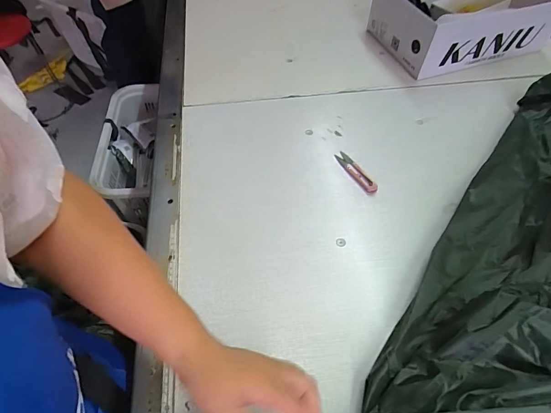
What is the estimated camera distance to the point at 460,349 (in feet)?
1.279

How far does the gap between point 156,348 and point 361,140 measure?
505 mm

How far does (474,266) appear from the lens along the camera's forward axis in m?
0.497

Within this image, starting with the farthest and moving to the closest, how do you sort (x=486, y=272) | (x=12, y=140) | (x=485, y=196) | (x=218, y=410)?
1. (x=485, y=196)
2. (x=486, y=272)
3. (x=218, y=410)
4. (x=12, y=140)

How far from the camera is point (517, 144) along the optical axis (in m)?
0.648

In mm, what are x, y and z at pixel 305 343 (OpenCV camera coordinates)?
(38, 171, 442)

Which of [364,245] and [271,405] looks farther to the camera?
[364,245]

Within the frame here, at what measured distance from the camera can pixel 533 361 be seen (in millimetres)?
375

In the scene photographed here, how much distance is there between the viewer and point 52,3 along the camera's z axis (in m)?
1.742

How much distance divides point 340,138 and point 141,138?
86.7 cm

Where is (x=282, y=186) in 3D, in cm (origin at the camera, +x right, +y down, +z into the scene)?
(1.2, -3.3, 59.5)

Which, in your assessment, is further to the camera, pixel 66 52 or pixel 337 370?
pixel 66 52

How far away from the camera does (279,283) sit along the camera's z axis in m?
0.491

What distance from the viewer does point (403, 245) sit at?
1.738 ft

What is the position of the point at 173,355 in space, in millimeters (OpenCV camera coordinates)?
(-89, 130, 307)

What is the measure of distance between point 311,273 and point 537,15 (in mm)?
818

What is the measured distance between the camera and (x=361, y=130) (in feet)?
2.228

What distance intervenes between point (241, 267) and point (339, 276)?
0.458ft

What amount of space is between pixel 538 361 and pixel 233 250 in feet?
1.265

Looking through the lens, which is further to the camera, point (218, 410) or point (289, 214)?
point (289, 214)

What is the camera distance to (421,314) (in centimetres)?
43.7

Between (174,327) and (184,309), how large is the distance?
2.1cm

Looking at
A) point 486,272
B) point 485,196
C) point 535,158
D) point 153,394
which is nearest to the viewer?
point 153,394
